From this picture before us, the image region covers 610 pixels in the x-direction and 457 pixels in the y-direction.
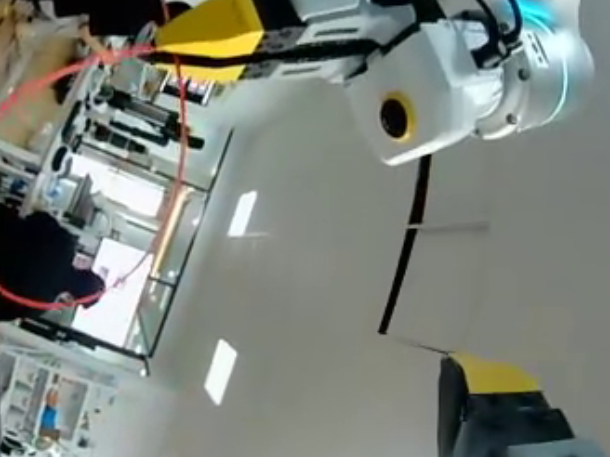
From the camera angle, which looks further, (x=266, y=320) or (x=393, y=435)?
(x=266, y=320)

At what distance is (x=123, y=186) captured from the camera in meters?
5.654

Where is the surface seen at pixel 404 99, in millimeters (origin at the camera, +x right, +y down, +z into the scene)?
(57, -69, 204)

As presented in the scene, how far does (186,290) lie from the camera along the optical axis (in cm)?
594.8

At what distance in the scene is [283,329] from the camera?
3.007 meters

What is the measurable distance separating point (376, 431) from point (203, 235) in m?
4.994

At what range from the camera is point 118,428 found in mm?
4056

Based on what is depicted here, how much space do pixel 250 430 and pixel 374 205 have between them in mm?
1933

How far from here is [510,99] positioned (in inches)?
9.11

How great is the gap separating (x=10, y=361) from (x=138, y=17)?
403.0 cm

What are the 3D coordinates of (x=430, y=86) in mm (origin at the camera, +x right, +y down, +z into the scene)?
(67, -70, 186)

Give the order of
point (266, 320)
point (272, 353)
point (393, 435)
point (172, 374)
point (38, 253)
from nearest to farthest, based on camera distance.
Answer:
point (38, 253)
point (393, 435)
point (272, 353)
point (266, 320)
point (172, 374)

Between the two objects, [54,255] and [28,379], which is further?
[28,379]

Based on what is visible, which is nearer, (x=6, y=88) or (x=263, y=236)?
(x=6, y=88)

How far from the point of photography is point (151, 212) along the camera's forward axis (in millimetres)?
5829

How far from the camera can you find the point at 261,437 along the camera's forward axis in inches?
102.63

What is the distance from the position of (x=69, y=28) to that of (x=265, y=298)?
271.5 cm

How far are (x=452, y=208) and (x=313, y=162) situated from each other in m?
2.021

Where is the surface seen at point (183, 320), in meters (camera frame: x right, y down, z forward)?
(-1.757, 1.394, 5.514)

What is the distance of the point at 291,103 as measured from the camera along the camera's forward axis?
4.903 metres

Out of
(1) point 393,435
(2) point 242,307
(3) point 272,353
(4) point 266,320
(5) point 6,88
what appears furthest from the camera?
(2) point 242,307

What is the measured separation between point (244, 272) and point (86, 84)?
2844 mm

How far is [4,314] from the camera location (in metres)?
1.329
